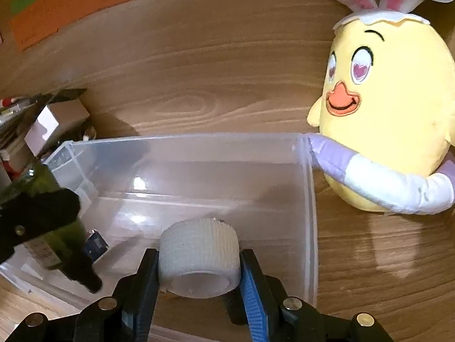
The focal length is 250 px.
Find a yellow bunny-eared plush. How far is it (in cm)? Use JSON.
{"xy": [404, 116], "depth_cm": 11.4}
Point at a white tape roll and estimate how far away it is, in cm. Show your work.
Position in the image: (198, 250)
Endpoints: (158, 258), (239, 258)
Span in the image = 239 - 158 = 81 px
Real span: about 3.6 cm
Distance = focal length * real span / span in the image = 250 * 3.6 / 81 = 11.1 cm
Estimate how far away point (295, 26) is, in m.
0.21
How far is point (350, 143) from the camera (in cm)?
15.1
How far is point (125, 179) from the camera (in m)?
0.27
